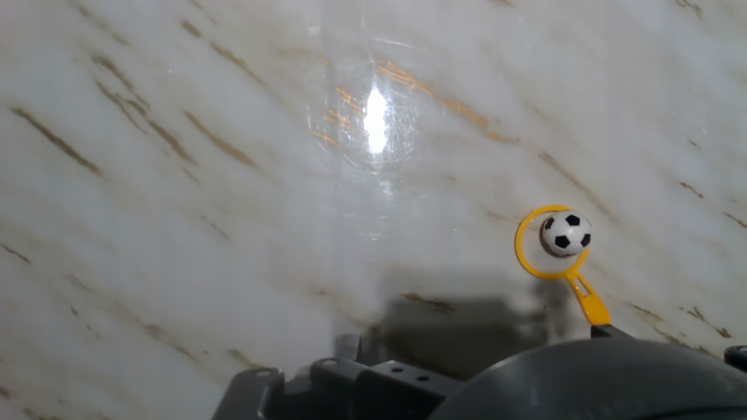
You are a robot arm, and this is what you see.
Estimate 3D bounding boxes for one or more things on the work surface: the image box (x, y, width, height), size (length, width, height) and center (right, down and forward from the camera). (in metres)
1. small soccer ball: [542, 211, 50, 46], [0.033, 0.032, 0.034], [0.147, 0.018, 0.408] m

